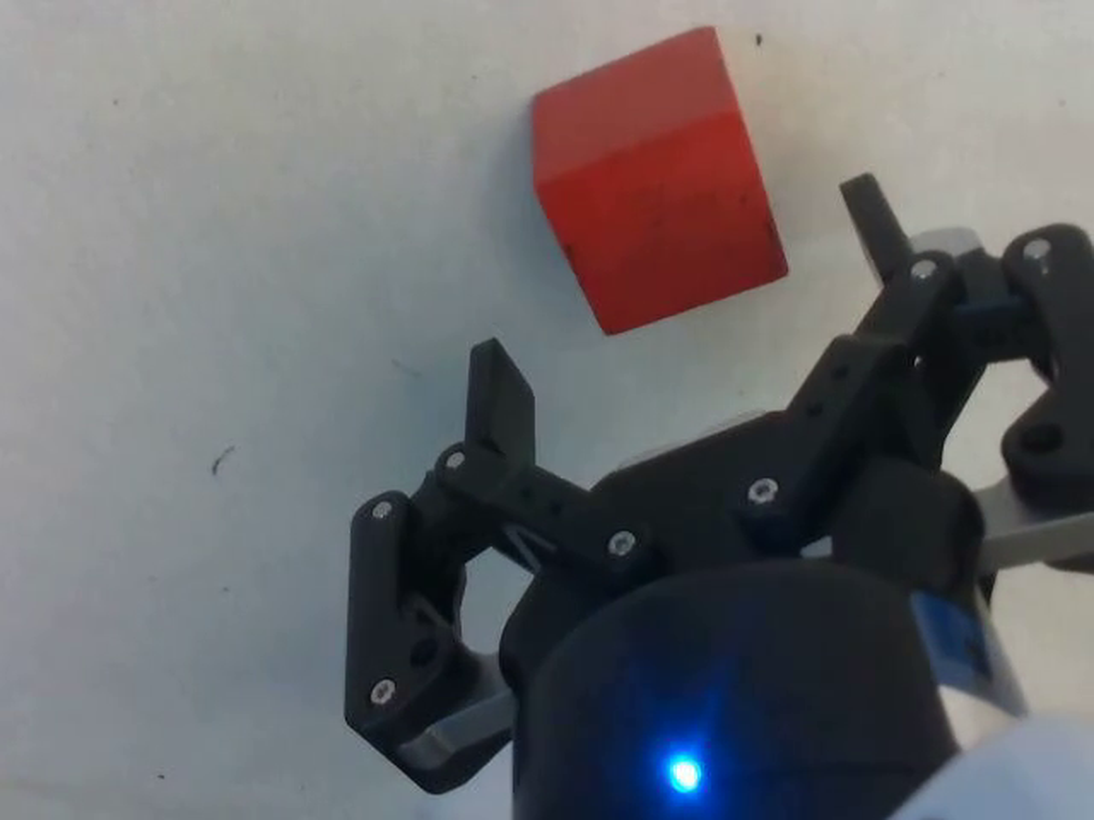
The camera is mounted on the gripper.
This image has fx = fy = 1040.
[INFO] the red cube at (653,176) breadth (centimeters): 5.0
